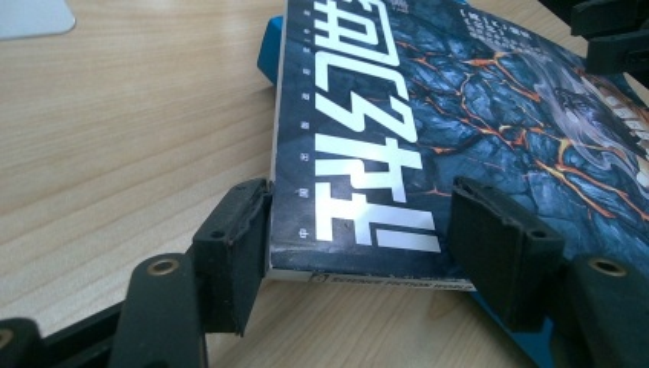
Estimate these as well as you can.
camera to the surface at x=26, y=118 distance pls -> About 137 millimetres.
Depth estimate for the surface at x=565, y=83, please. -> About 214 millimetres.
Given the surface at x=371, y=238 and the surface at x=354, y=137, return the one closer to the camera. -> The surface at x=371, y=238.
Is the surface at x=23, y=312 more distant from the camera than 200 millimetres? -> No.
